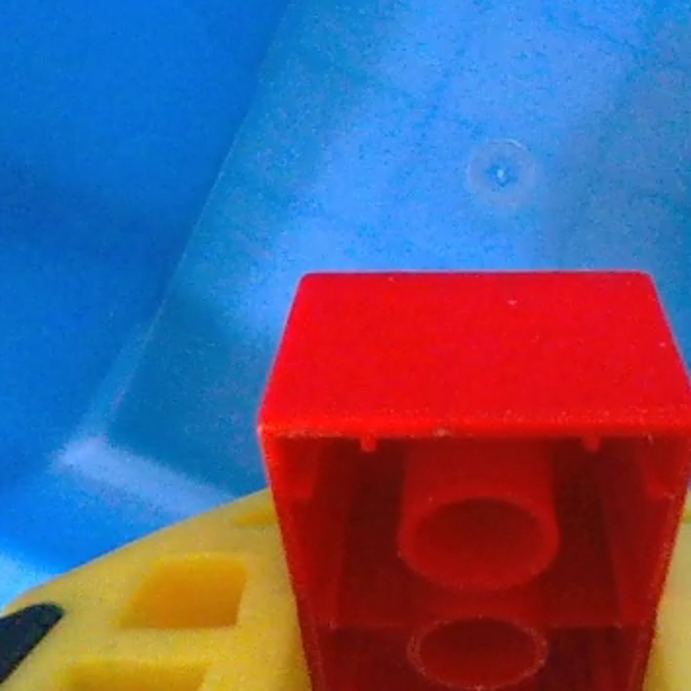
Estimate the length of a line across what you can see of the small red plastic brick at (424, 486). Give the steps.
Physical span ≈ 3.1 cm
Edge pixels: (272, 486), (688, 486)
Apparent span = 688 - 272 = 416 px
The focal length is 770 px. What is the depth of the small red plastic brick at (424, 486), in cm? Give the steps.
Distance from the camera = focal length × physical span / apparent span = 770 × 3.1 / 416 = 5.7 cm
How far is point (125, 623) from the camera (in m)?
0.067
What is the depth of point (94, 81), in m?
0.125
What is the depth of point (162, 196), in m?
0.162
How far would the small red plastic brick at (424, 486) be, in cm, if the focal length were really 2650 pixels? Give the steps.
Distance from the camera = focal length × physical span / apparent span = 2650 × 3.1 / 416 = 19.7 cm
